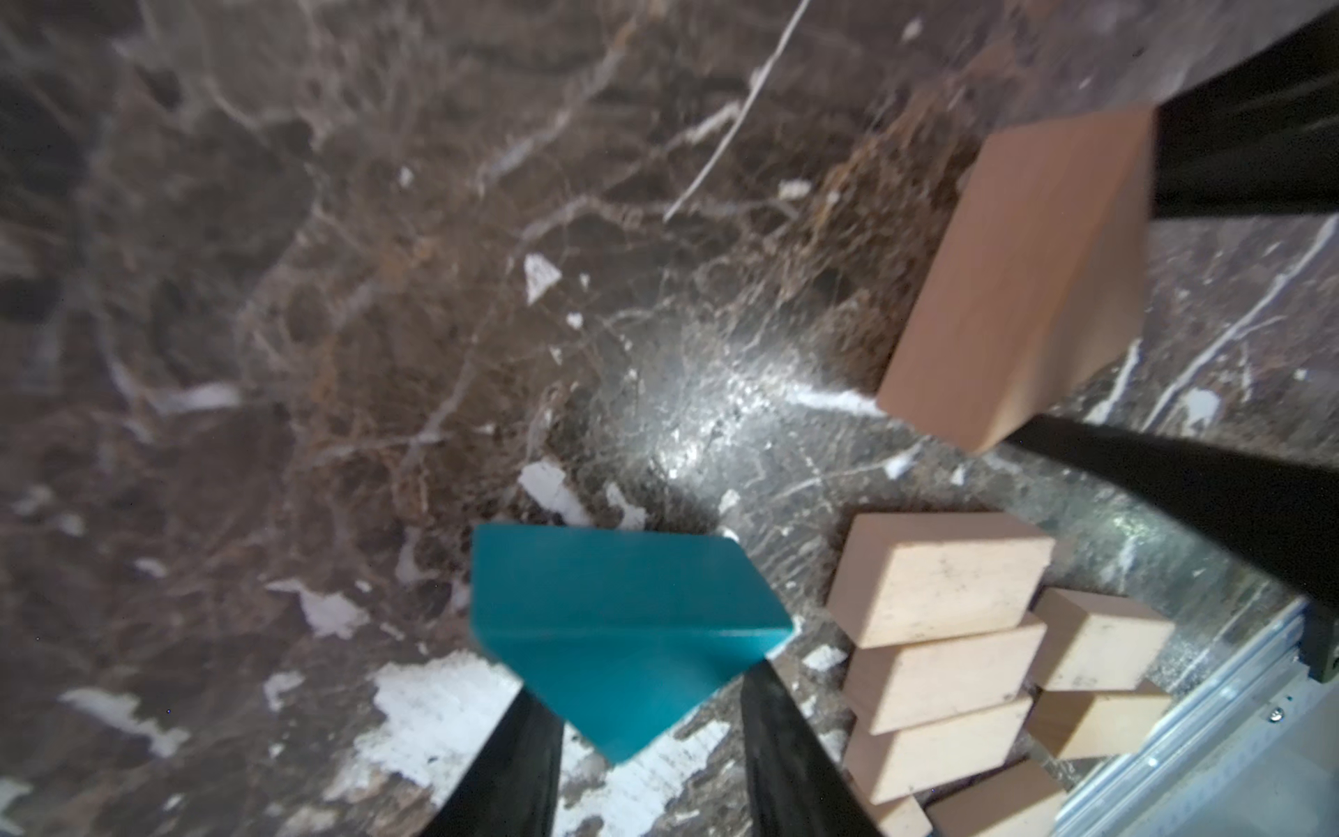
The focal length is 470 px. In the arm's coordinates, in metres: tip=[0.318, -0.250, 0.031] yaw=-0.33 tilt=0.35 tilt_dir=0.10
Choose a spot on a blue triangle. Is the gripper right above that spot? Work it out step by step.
Blue triangle: pixel (622, 622)
Going straight down, the gripper lands at: (655, 683)
Offset right in the picture ≈ -0.009 m
Offset up in the picture ≈ 0.027 m
Picture right, in the arm's axes = (cos(yaw), sin(yaw)) = (cos(-0.33), sin(-0.33)) = (0.946, -0.324)
Picture up, in the arm's axes = (-sin(yaw), cos(yaw)) = (0.324, 0.946)
Move = offset right · picture right + offset up · picture up = -0.009 · (0.946, -0.324) + 0.027 · (0.324, 0.946) = (0.000, 0.028) m
New position = tip + move = (0.318, -0.250) + (0.000, 0.028) = (0.318, -0.222) m
Length of the move = √(0.000² + 0.028²) = 0.028 m
Lined up (within 0.02 m)? 0.028 ≥ 0.02, so no
